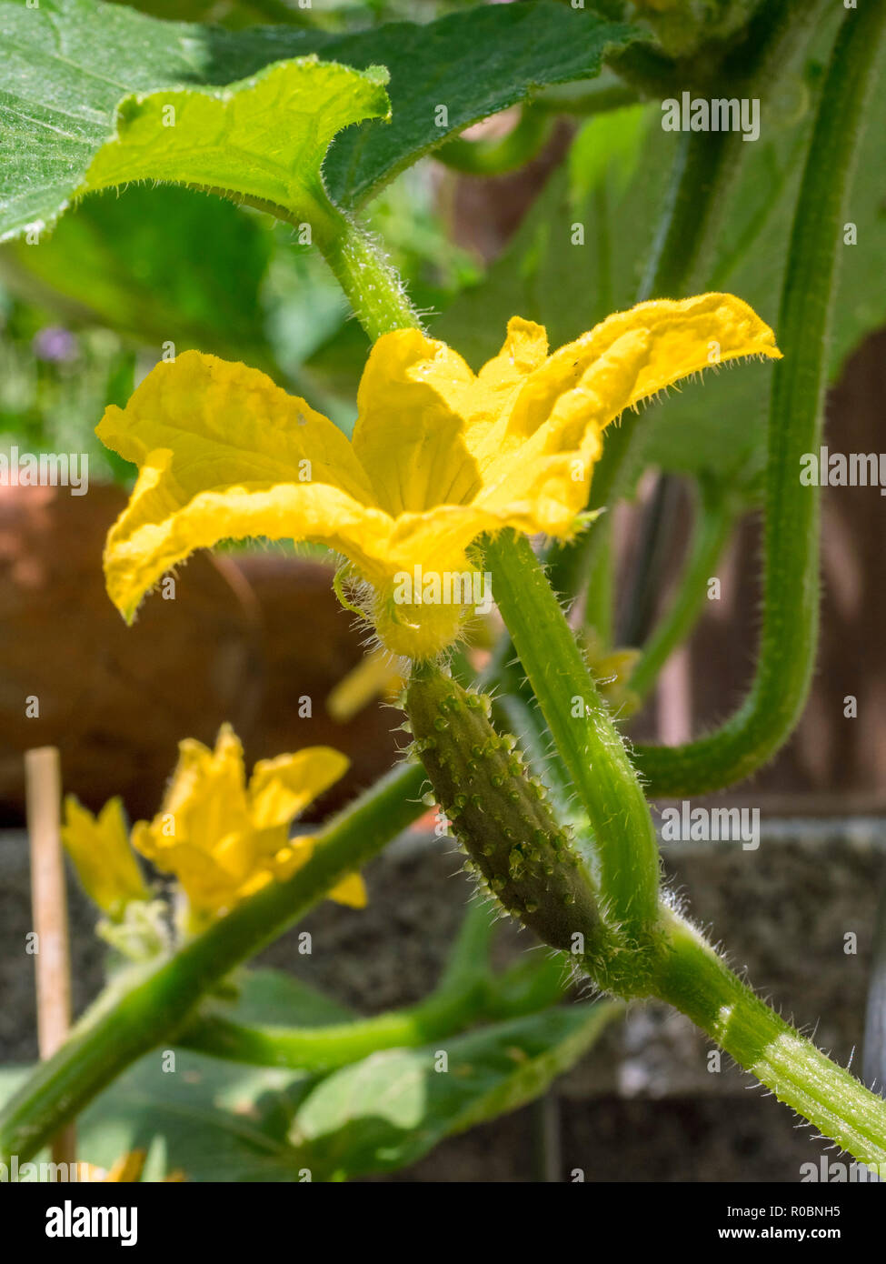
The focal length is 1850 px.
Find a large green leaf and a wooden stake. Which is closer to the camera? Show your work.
Large green leaf: at (431, 1095), depth ≈ 25.7 cm
Wooden stake: at (51, 913), depth ≈ 21.4 cm
Depths: 21.4 < 25.7
Closer to the camera: wooden stake
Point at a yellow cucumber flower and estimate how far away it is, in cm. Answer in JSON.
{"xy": [401, 456], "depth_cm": 14.9}
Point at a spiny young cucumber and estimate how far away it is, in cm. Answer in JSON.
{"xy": [504, 817], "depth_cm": 14.8}
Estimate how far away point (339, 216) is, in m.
0.168
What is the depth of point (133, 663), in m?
0.329
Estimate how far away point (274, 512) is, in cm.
12.9
